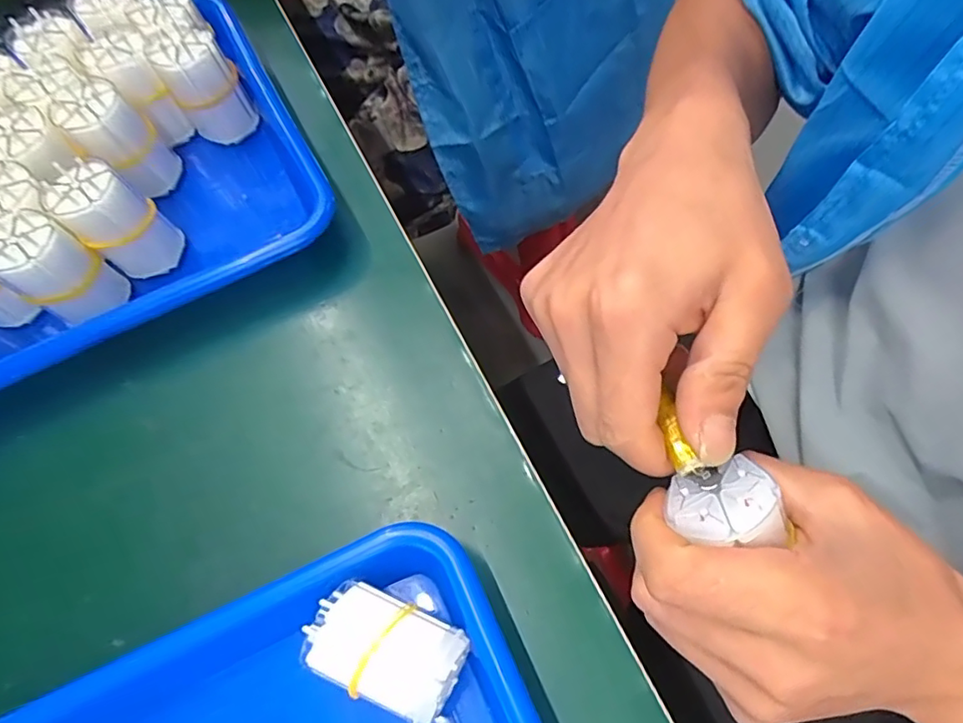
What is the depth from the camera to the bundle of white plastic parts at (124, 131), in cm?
34.1
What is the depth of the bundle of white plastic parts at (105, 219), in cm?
32.2
